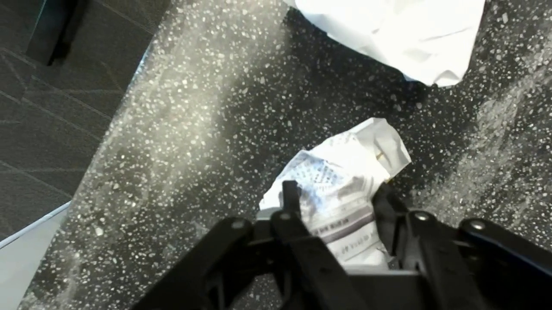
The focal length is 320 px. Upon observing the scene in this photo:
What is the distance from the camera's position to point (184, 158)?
0.651 ft

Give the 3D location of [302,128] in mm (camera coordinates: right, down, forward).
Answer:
(16, -18, 200)

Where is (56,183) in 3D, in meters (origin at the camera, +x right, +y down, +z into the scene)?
(-0.739, 0.088, 1.061)

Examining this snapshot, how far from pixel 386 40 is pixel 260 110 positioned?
8.5 centimetres

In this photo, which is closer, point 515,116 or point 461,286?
point 461,286

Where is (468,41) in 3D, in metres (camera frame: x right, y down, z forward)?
(0.093, -0.056, 0.154)

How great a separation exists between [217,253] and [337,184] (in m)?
0.07

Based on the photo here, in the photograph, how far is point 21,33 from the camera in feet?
3.07

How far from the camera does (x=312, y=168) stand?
0.541 feet

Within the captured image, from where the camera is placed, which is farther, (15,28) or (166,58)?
(15,28)

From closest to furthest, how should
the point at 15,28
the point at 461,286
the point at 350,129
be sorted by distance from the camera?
the point at 461,286, the point at 350,129, the point at 15,28

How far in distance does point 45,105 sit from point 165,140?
3.457 ft

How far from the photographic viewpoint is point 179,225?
0.680ft

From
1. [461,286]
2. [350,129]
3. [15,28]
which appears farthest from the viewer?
[15,28]

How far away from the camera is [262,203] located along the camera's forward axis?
20.0cm

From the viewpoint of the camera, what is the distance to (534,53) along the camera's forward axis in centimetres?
20.2

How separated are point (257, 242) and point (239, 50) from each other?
119 mm

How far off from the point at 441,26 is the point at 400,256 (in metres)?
0.11

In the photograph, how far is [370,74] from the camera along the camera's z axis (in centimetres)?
19.6

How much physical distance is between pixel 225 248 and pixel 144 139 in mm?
118

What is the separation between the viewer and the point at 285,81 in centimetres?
19.3

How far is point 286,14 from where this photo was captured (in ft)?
0.60

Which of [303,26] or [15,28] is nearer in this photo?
[303,26]
